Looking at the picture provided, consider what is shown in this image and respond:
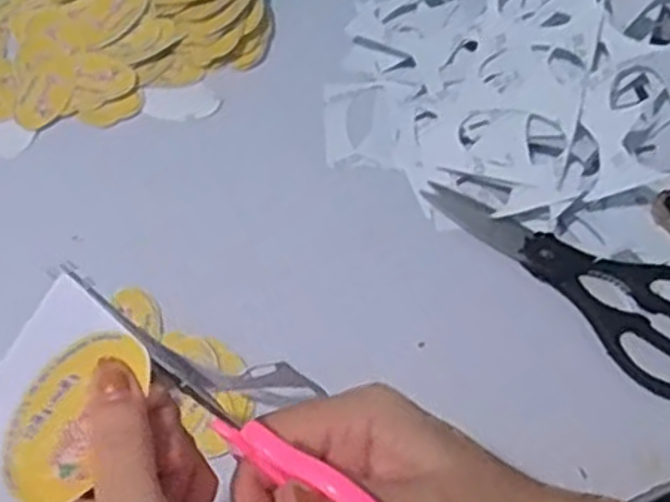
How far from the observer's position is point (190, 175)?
56.7 centimetres

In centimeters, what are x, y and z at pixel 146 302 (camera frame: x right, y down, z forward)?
(-11.4, 3.1, 50.8)

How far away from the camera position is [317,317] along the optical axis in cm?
52.0

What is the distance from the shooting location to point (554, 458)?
486 mm

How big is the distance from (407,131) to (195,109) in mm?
146

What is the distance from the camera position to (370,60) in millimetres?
620

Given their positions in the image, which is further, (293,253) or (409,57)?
(409,57)

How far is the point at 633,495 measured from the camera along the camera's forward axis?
48.3cm

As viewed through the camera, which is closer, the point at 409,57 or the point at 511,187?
the point at 511,187

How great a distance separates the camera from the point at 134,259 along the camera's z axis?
0.53m

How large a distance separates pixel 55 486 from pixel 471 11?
0.46 meters

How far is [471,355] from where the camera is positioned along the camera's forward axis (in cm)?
51.3

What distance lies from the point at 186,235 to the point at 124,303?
0.06m

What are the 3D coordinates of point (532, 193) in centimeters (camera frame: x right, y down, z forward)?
(11.9, -3.4, 54.2)

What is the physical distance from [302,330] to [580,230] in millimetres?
184

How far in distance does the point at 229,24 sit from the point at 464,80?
0.17 meters

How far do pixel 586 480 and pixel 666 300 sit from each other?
0.411 ft

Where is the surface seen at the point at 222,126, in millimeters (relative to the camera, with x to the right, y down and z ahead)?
(-79, -84, 591)

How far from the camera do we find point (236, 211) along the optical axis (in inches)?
21.86

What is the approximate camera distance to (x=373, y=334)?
0.52 meters
